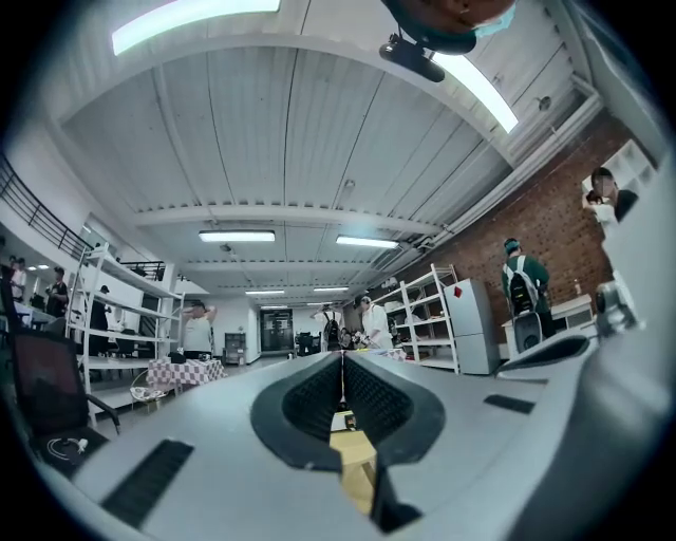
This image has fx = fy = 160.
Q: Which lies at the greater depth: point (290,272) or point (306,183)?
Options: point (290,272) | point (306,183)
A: point (290,272)
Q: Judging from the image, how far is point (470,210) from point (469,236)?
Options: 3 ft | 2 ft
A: 2 ft
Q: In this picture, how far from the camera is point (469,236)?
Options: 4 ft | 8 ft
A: 8 ft
